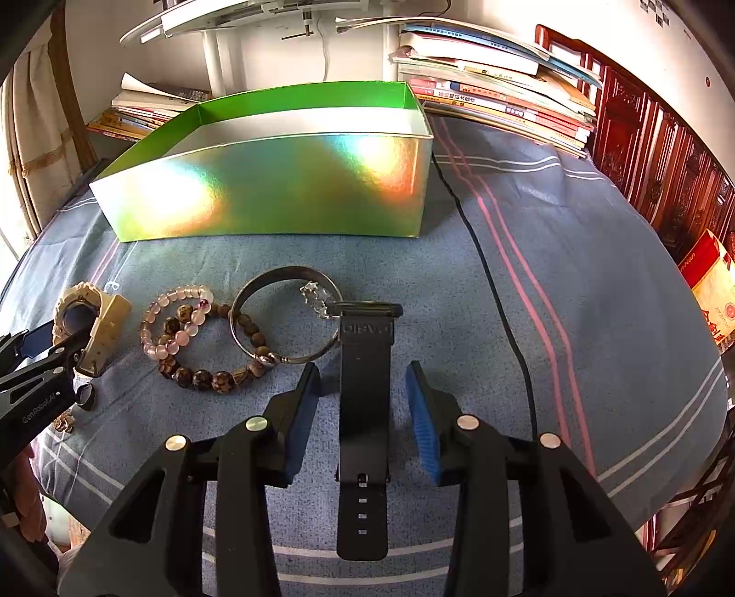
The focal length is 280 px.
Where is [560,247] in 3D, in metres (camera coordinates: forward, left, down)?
(0.187, -0.160, -0.042)

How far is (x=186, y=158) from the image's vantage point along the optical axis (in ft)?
0.446

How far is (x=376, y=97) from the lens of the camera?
0.267 meters

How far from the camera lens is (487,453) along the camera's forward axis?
2.44 inches

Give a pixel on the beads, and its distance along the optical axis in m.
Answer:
(175, 324), 0.139 m

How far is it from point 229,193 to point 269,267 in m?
0.057

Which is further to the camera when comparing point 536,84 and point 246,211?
point 536,84

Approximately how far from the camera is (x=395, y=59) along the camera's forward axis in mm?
294

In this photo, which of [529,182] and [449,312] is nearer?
[449,312]

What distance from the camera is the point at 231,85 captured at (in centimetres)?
44.2

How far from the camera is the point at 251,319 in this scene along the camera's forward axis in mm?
147

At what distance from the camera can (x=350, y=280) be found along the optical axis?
166 millimetres

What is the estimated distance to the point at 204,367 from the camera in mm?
132

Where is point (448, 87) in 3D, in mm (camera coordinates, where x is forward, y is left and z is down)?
(287, -114, -281)

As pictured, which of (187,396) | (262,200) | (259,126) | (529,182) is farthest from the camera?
(259,126)

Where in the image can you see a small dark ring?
(85, 395)

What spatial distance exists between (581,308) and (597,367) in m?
0.044

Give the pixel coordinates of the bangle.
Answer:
(285, 317)

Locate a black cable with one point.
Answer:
(493, 287)

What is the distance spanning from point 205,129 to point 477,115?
0.382 metres

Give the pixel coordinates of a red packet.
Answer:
(712,290)

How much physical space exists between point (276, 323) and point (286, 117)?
0.278 metres

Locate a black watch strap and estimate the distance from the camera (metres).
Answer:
[365, 413], 0.098 metres
